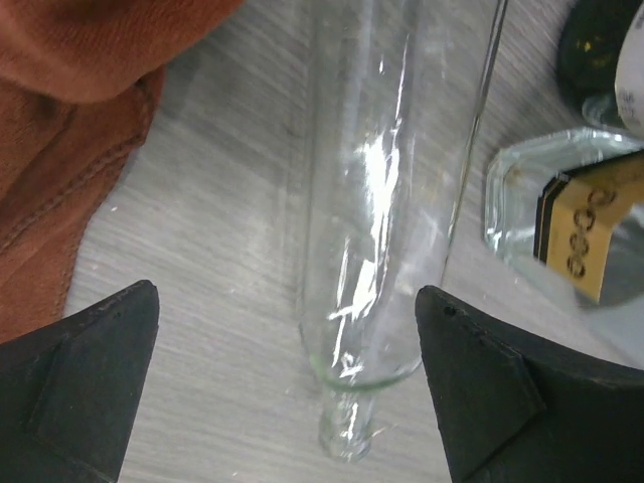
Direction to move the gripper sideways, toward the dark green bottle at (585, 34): right.
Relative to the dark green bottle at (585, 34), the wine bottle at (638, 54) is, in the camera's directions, 0 centimeters right, 2 centimeters down and 3 centimeters back.
